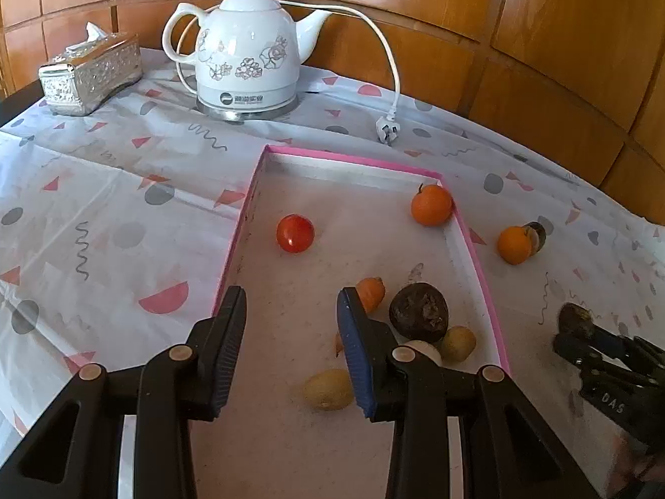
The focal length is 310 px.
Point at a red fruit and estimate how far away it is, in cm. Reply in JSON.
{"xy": [293, 231], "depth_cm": 22.3}
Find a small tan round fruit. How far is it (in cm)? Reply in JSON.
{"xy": [327, 391], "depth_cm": 14.4}
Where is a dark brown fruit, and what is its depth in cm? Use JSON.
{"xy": [418, 310], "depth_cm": 18.1}
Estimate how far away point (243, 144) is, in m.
0.33
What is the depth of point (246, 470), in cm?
12.1
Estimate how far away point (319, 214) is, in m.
0.27
